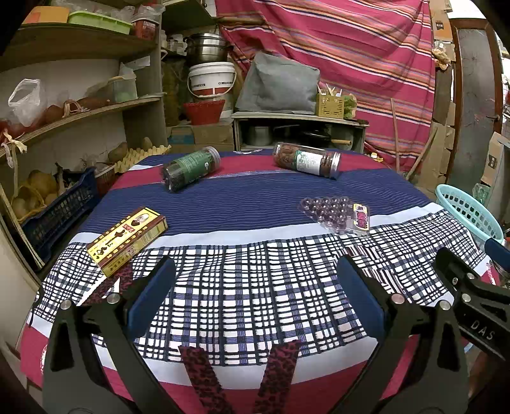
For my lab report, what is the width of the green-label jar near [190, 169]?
I'd estimate 5.8 centimetres.
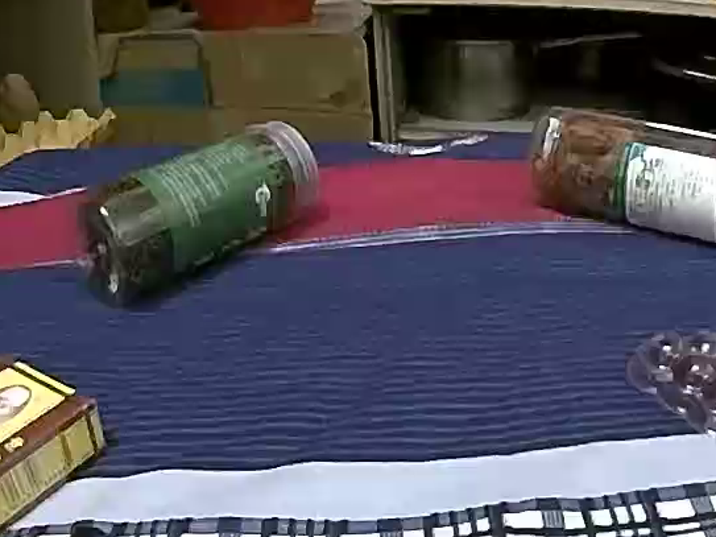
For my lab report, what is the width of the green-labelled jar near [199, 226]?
I'd estimate 5.8 centimetres.
